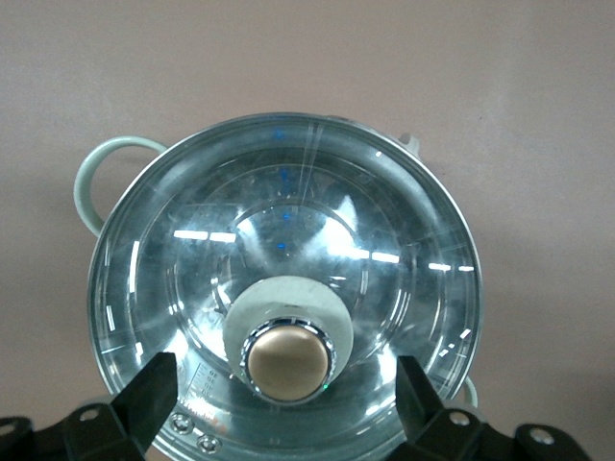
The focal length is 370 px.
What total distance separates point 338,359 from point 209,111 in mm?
249

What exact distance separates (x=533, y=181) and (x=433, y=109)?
0.122m

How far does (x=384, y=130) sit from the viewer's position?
0.345 metres

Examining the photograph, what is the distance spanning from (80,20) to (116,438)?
1.187 ft

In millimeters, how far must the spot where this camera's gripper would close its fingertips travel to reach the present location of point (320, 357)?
17

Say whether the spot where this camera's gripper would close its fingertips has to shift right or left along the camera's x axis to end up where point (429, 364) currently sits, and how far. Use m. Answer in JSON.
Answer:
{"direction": "right", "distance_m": 0.090}

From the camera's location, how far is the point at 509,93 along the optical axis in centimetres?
34.5

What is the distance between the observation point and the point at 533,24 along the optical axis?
1.105ft

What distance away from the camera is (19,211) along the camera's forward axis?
0.341 meters

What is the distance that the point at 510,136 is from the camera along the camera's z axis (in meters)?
0.351

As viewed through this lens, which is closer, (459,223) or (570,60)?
(459,223)

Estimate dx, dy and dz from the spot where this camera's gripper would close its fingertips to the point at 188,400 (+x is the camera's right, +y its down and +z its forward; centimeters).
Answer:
(-6.9, 4.6, 7.8)

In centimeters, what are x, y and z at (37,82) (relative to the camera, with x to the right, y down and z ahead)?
(-24.0, -13.4, 32.5)

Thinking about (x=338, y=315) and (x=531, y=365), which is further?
(x=531, y=365)

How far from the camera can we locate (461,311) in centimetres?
23.8

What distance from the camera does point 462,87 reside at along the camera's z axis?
13.48 inches

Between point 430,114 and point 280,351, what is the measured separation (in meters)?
0.271

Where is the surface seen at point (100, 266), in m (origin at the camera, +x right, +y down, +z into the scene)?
(-0.124, 0.019, 0.218)

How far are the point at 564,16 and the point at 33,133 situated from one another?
1.616 feet

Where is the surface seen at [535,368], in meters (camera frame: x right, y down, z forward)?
(0.237, 0.141, 0.388)

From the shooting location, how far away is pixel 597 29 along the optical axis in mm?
340

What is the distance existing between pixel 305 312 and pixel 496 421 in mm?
335

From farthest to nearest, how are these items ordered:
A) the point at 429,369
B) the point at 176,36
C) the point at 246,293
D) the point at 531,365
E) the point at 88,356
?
the point at 531,365
the point at 88,356
the point at 176,36
the point at 429,369
the point at 246,293

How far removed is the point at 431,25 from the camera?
13.10 inches

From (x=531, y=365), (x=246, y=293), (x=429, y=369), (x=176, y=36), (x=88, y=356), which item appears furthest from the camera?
(x=531, y=365)

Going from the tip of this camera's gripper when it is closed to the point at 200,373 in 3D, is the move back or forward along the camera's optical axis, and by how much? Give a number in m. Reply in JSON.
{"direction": "forward", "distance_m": 0.099}

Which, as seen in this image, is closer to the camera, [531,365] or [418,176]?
[418,176]
